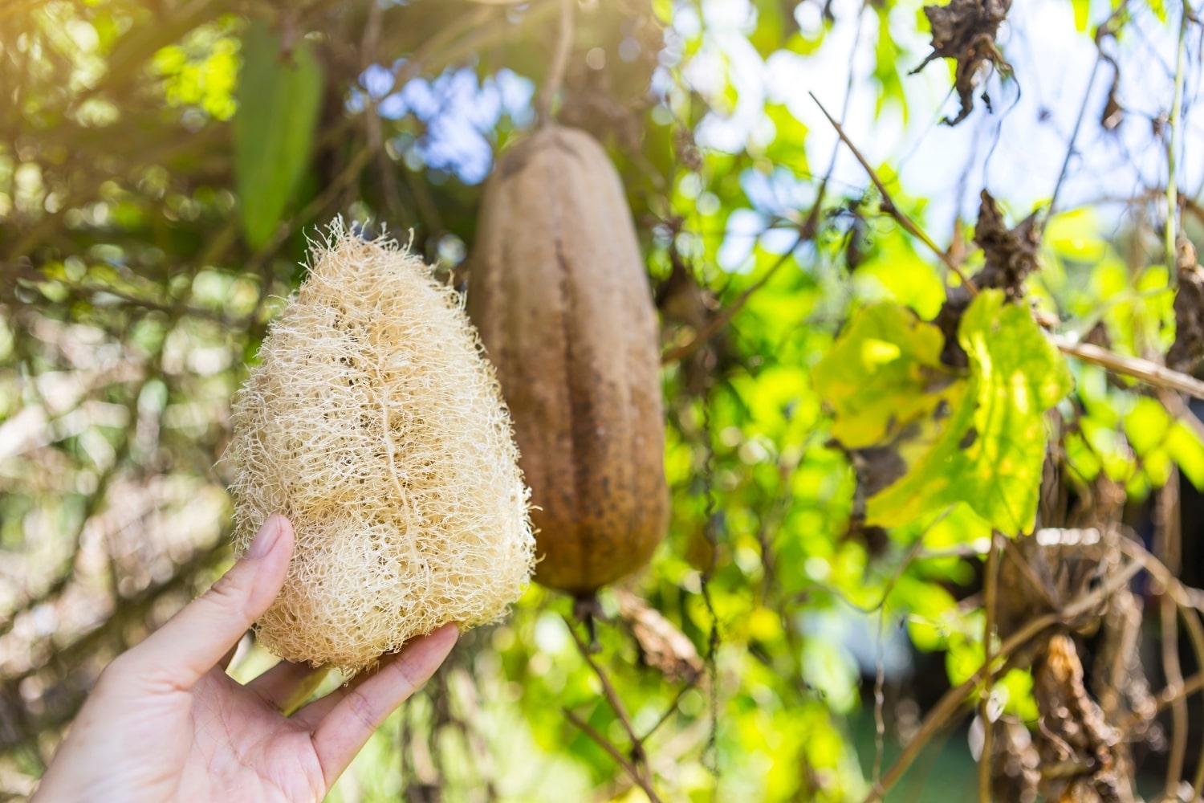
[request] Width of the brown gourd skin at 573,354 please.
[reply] 7.1 cm
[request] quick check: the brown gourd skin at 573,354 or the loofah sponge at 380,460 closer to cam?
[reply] the loofah sponge
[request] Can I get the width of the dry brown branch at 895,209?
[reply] 0.4 cm
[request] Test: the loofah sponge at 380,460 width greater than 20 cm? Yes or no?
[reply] no
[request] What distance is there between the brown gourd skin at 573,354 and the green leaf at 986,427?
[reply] 17.5 cm
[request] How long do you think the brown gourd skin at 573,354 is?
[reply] 20.2 cm
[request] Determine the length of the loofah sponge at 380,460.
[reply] 15.9 cm
